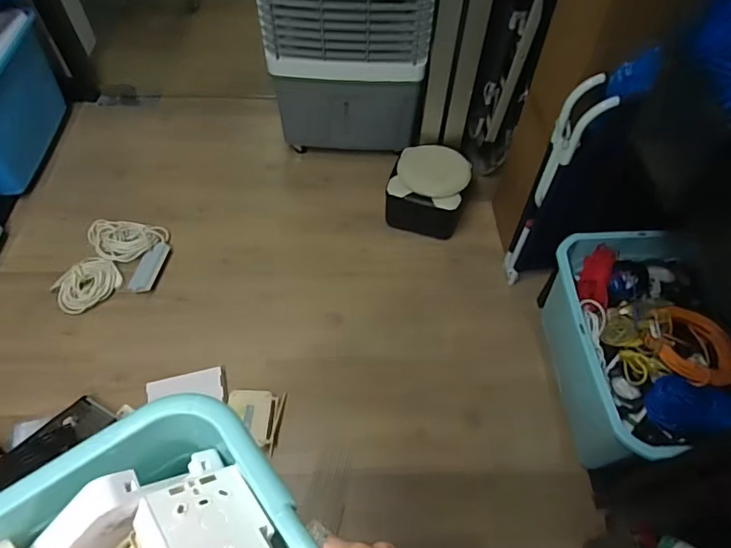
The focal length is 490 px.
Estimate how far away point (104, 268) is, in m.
1.724
